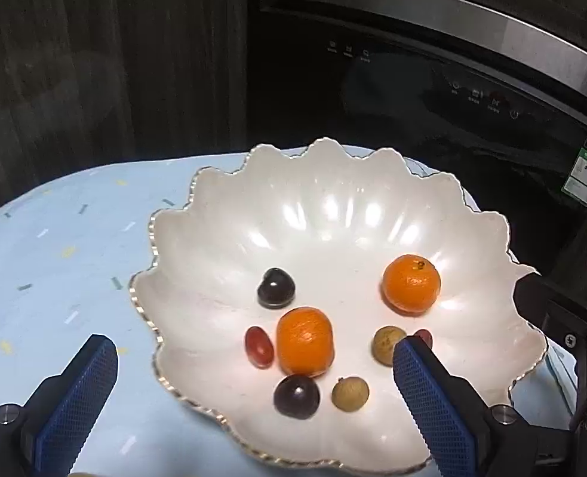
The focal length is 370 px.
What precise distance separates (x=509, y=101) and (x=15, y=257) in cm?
57.1

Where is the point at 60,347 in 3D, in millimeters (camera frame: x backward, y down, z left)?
(-227, 84, 174)

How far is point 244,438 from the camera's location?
14.8 centimetres

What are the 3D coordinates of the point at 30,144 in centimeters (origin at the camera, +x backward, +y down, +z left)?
(-39.2, -13.1, 35.3)

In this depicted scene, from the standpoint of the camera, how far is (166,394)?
0.715ft

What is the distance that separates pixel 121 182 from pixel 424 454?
1.265 feet

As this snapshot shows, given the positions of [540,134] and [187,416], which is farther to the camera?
[540,134]

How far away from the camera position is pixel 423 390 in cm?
9.0

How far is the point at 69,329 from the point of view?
239 millimetres

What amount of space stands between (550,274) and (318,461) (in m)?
0.464

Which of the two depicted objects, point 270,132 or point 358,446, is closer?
point 358,446

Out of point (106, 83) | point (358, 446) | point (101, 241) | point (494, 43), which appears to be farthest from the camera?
point (106, 83)

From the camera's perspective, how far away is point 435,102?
17.22 inches

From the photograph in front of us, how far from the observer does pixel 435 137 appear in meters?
0.466

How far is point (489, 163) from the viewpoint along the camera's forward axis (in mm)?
431

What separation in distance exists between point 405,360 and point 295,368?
120mm

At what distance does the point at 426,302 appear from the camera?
0.859 feet

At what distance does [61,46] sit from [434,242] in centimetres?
49.4

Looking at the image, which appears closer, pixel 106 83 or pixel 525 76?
pixel 525 76

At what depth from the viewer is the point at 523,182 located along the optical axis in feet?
1.341

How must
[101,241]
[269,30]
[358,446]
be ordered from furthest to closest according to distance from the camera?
[269,30] > [101,241] > [358,446]

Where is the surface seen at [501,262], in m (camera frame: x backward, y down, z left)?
(-0.260, 0.019, -0.167)

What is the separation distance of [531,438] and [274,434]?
0.478ft
